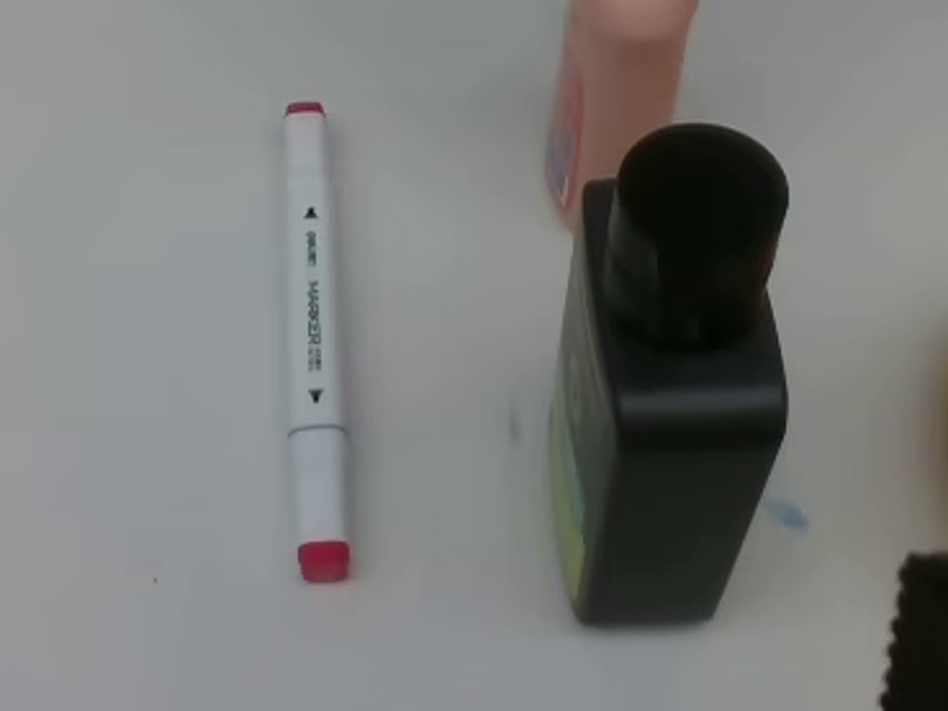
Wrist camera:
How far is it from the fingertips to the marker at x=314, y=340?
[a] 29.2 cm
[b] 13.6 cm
a
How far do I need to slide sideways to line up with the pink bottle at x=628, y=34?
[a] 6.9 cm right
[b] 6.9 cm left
a
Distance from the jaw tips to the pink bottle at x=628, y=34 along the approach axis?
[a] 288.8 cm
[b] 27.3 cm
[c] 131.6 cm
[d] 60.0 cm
b
